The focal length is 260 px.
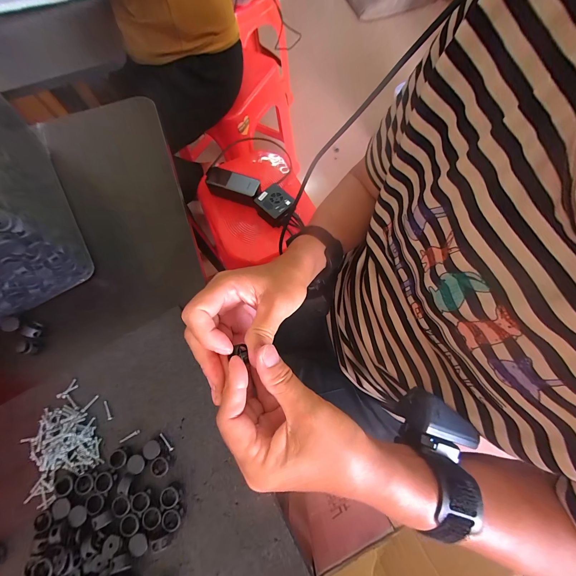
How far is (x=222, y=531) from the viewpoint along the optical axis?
0.24m

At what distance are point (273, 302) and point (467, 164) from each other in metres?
0.18

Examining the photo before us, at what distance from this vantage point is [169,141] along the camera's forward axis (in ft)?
2.34

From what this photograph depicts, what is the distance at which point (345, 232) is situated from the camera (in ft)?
1.16

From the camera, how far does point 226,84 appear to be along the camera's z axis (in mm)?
703

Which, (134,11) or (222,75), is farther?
(222,75)

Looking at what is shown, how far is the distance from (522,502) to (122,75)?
31.33 inches

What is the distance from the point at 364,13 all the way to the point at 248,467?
2428mm

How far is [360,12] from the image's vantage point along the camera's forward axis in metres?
1.66

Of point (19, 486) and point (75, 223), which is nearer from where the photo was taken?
point (19, 486)

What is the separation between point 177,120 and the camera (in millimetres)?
673

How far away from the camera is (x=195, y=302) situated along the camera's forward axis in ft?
0.62

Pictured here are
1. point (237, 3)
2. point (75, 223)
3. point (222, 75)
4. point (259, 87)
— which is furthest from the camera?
point (237, 3)

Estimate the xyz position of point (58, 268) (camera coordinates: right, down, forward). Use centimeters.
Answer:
(-24.4, -2.0, 27.9)

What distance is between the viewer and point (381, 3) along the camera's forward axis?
1655 millimetres

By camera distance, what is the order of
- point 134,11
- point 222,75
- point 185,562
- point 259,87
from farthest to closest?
point 259,87, point 222,75, point 134,11, point 185,562

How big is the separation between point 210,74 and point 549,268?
785 mm

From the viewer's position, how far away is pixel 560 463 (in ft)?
0.58

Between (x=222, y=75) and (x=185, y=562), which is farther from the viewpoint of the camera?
(x=222, y=75)

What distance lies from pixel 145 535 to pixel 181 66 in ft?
2.74

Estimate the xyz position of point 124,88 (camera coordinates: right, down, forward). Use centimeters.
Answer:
(-31.9, -38.8, 51.1)

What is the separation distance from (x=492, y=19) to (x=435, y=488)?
32.1 cm

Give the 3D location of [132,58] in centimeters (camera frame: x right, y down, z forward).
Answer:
(-36.4, -53.7, 61.3)
